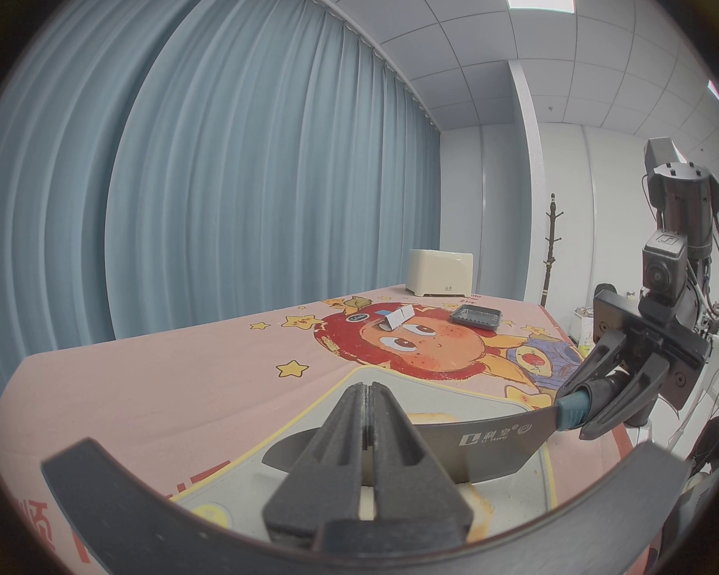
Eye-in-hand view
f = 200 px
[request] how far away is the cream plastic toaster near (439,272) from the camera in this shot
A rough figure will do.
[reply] 65cm.
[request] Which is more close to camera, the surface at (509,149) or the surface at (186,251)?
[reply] The surface at (186,251).
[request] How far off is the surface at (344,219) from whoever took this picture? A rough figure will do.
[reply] 126cm.
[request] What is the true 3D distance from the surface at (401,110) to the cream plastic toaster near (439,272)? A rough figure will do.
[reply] 195cm.
